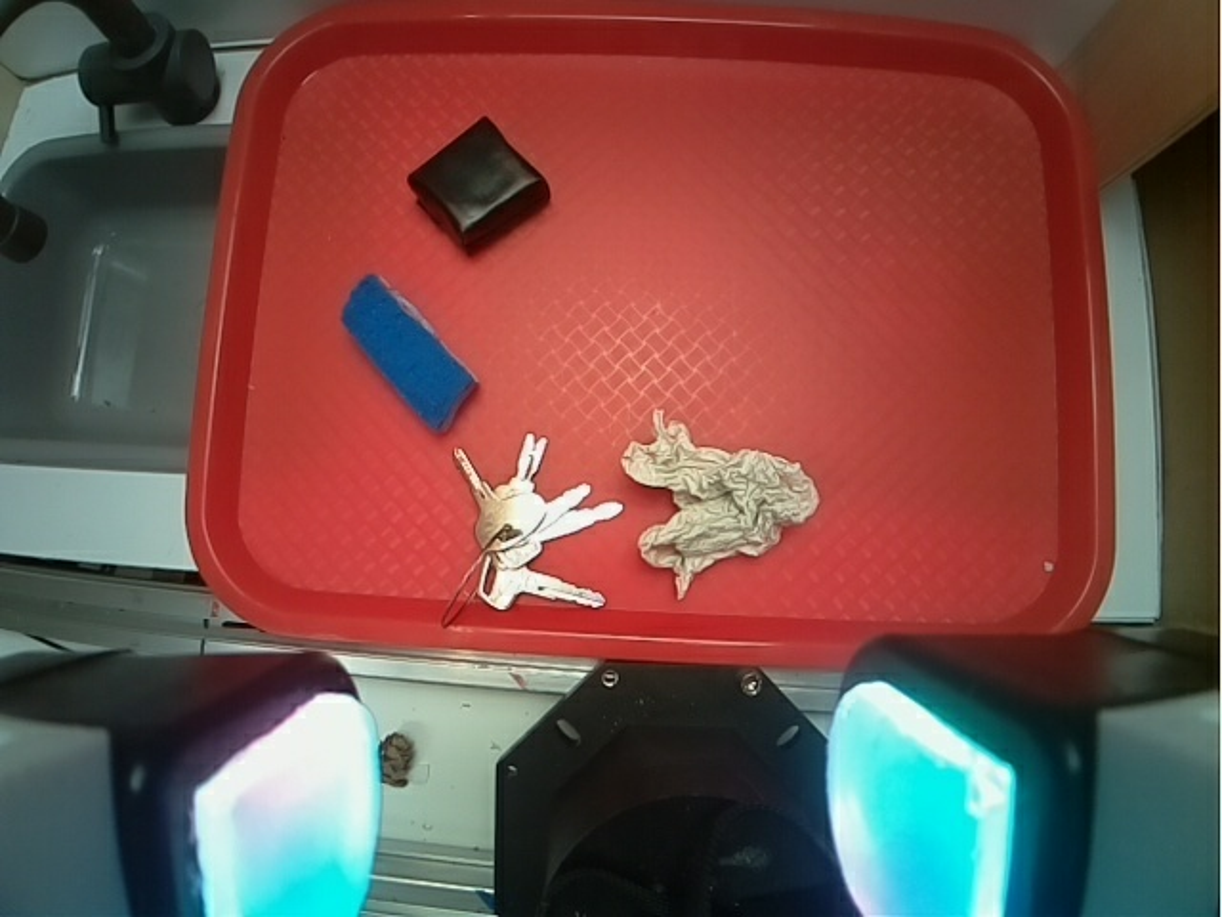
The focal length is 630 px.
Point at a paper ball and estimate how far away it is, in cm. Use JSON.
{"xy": [722, 503], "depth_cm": 25.8}
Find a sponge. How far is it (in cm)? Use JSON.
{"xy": [409, 350], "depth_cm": 26.9}
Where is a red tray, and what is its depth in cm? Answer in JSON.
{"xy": [917, 230], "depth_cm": 29.0}
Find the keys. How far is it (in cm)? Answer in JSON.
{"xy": [522, 532], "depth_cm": 27.6}
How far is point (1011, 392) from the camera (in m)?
0.283
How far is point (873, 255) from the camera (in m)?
0.289
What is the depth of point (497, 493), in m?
0.281
